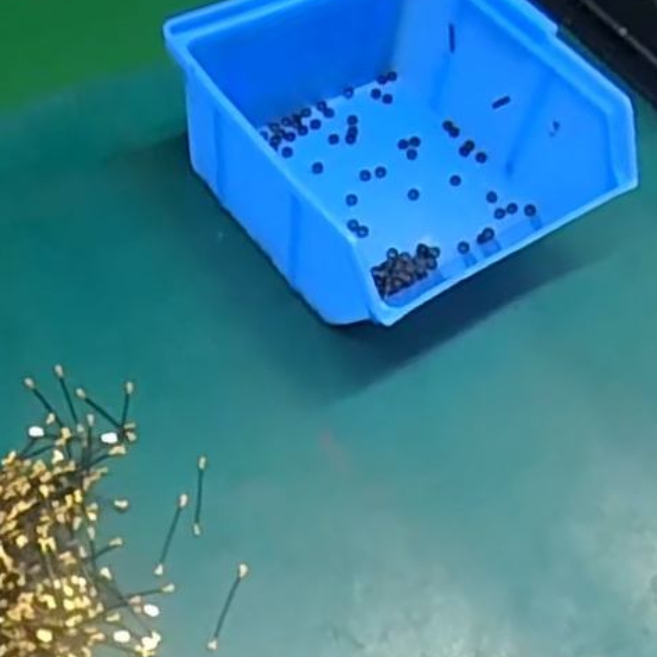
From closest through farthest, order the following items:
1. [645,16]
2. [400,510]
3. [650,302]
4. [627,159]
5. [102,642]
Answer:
1. [102,642]
2. [400,510]
3. [627,159]
4. [650,302]
5. [645,16]

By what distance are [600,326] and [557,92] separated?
0.090m

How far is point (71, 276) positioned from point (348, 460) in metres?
0.122

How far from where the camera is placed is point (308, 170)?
373 millimetres

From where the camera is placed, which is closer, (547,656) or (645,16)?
(547,656)

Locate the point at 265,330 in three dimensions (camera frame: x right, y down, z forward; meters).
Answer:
(-0.023, 0.001, 0.329)

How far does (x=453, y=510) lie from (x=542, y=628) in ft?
0.149

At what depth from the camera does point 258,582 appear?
28.0cm

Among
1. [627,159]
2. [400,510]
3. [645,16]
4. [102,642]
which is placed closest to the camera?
[102,642]

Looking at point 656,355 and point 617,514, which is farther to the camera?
point 656,355

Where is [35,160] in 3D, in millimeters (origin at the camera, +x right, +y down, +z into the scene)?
(-115, -66, 364)

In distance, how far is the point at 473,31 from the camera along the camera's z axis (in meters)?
0.366

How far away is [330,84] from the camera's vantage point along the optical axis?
1.313 feet

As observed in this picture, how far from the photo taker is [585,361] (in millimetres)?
345

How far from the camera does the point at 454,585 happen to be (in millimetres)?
286

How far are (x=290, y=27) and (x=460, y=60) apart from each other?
73 mm

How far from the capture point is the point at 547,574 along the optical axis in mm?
291

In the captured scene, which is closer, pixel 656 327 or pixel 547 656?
pixel 547 656

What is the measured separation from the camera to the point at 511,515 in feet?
0.986

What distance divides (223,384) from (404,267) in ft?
0.281

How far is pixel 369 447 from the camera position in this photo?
1.014 ft

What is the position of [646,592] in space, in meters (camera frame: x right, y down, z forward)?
(0.101, 0.084, 0.292)

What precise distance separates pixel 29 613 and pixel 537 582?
15.3 centimetres
